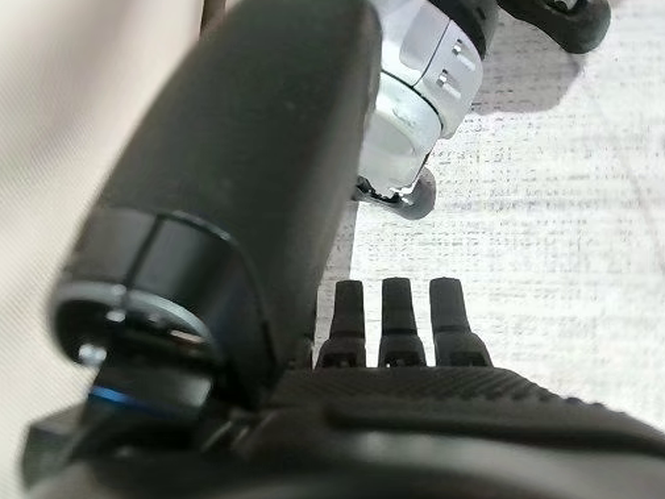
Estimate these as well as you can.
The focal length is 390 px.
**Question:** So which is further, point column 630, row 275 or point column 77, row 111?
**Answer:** point column 630, row 275

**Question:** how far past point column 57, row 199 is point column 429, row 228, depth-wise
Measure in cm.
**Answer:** 22.5

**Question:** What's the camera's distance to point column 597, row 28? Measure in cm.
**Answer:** 47.4

